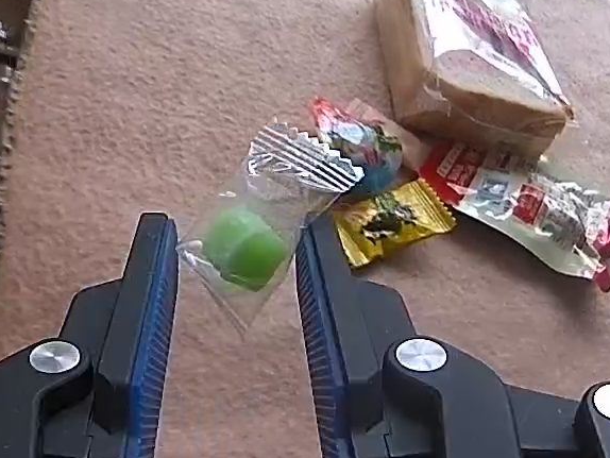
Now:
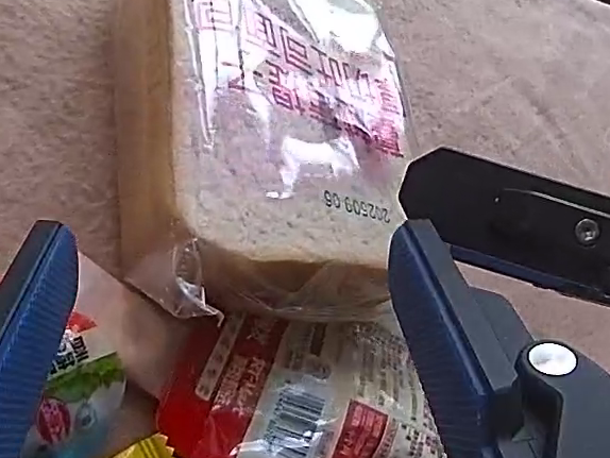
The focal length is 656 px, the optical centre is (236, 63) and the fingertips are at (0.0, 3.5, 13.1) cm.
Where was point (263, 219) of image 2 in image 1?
[468, 75]
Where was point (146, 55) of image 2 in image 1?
[397, 14]
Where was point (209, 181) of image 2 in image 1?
[440, 55]
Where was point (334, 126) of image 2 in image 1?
[500, 43]
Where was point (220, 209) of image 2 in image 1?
[446, 68]
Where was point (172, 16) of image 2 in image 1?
out of view
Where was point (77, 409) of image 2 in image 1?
[380, 154]
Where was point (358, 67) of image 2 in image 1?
[511, 21]
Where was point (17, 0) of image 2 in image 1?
[321, 1]
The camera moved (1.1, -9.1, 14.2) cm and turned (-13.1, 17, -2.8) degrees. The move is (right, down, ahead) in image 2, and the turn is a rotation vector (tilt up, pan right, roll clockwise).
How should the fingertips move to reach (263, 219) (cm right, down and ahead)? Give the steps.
In image 1: (468, 75)
Lens distortion: small
Corrected for the turn = (468, 75) rotated by (13.1, -17, 2.8) degrees = (269, -68)
Disparity in y = -68 − 219 = -287 px
Pixels from centre = -68 − 63 = -131 px
Depth = (focal length × move down − pixels from centre × move ahead) / disparity = (656 × (-9.1) − (-131) × 14.2) / (-287) = (-5969.6 − (-1860.2)) / (-287) = -4109.4 / (-287) = 14.3 cm
Right of the camera = (x − centre x) × depth / focal length = (263 − 236) × 14.3 / 656 = 0.6 cm
Down from the camera = (y − centre y) × depth / focal length = (219 − 63) × 14.3 / 656 = 3.4 cm
Offset = (right, down, depth) − fingertips = (0.6, 3.4, 14.3) − (0.0, 3.5, 13.1) = (0.6, -0.1, 1.2) cm
Would closing now pinch that exact spot? maybe
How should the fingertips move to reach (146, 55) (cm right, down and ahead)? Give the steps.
In image 1: (397, 14)
Lens distortion: small
Corrected for the turn = (397, 14) rotated by (13.1, -17, 2.8) degrees = (207, -136)
Disparity in y = -136 − 55 = -191 px
Pixels from centre = -136 − 63 = -199 px
Depth = (focal length × move down − pixels from centre × move ahead) / disparity = (656 × (-9.1) − (-199) × 14.2) / (-191) = (-5969.6 − (-2825.8)) / (-191) = -3143.8 / (-191) = 16.5 cm
Right of the camera = (x − centre x) × depth / focal length = (146 − 236) × 16.5 / 656 = -2.3 cm
Down from the camera = (y − centre y) × depth / focal length = (55 − 63) × 16.5 / 656 = -0.2 cm
Offset = (right, down, depth) − fingertips = (-2.3, -0.2, 16.5) − (0.0, 3.5, 13.1) = (-2.3, -3.7, 3.4) cm
Would closing now pinch that exact spot? no
